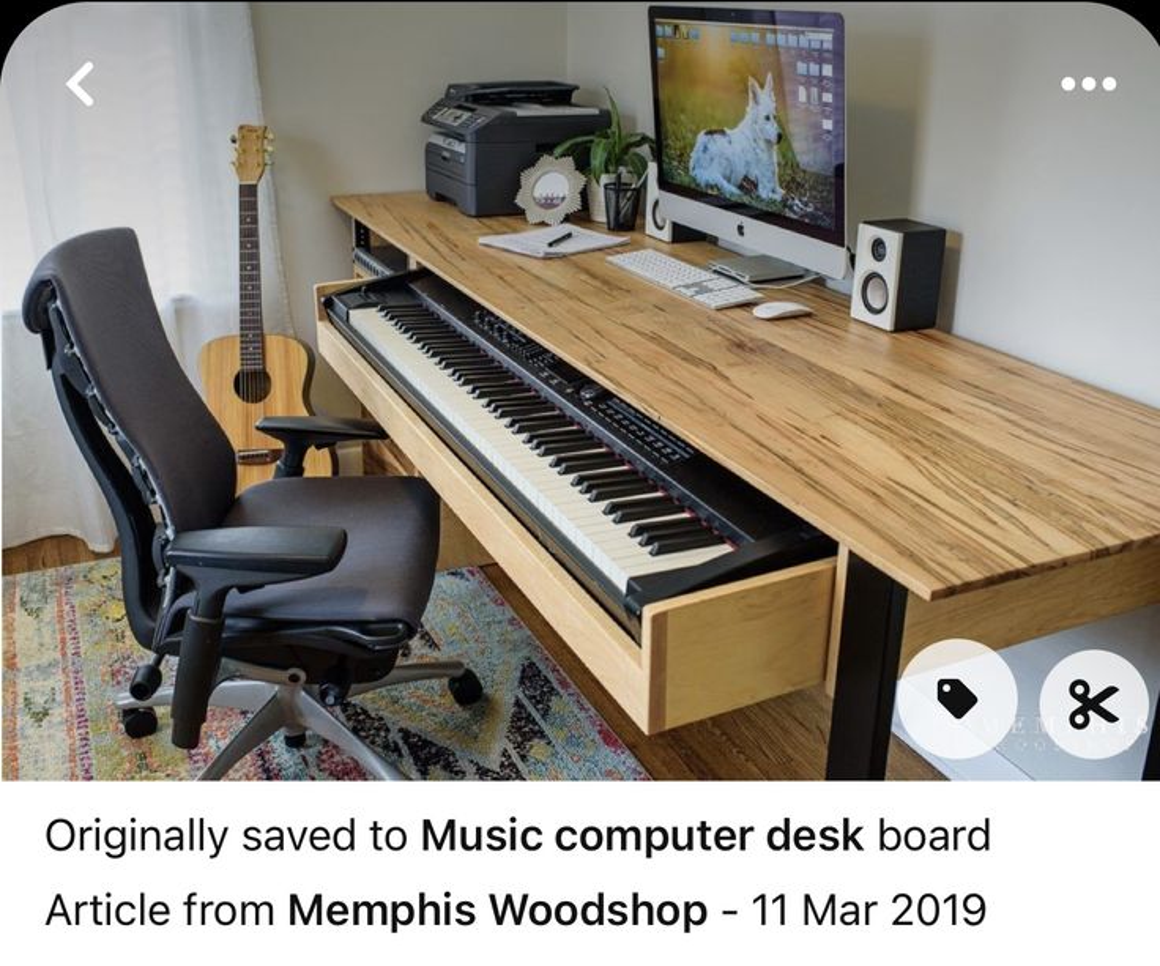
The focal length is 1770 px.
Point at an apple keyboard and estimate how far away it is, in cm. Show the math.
Location: (686, 279)
Opposite edges: (609, 256), (757, 301)
Size in pixels = sqrt((757 - 609)**2 + (301 - 256)**2) = 155 px
Physical size ~ 33.0 cm
Distance from the camera = focal length * physical size / size in pixels = 1770 * 33.0 / 155 = 376.8 cm
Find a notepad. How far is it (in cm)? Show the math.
Location: (546, 235)
Opposite edges: (479, 243), (628, 240)
Size in pixels = sqrt((628 - 479)**2 + (243 - 240)**2) = 149 px
Physical size ~ 34.5 cm
Distance from the camera = focal length * physical size / size in pixels = 1770 * 34.5 / 149 = 409.8 cm
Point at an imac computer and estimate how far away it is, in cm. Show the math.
Location: (752, 133)
Opposite edges: (717, 10), (796, 274)
Size in pixels = sqrt((796 - 717)**2 + (274 - 10)**2) = 276 px
Physical size ~ 56.0 cm
Distance from the camera = focal length * physical size / size in pixels = 1770 * 56.0 / 276 = 359.1 cm
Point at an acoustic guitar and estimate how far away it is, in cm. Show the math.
Location: (251, 352)
Opposite edges: (245, 125), (263, 478)
Size in pixels = sqrt((263 - 245)**2 + (478 - 125)**2) = 353 px
Physical size ~ 88.1 cm
Distance from the camera = focal length * physical size / size in pixels = 1770 * 88.1 / 353 = 441.7 cm
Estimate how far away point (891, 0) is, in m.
3.465
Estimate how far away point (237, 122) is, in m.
4.417
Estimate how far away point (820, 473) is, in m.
2.899
